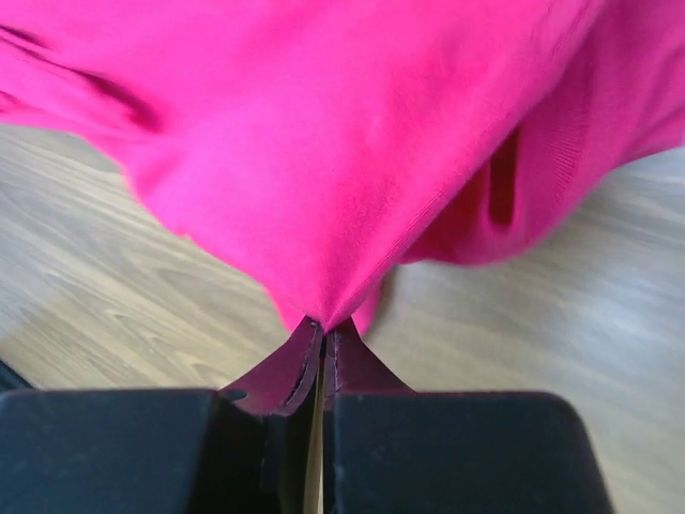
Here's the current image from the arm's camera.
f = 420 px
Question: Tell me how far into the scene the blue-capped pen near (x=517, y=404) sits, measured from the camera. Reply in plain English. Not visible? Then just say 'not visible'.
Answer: not visible

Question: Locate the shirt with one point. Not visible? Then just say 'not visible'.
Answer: (x=322, y=140)

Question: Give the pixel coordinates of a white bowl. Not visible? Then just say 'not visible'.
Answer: not visible

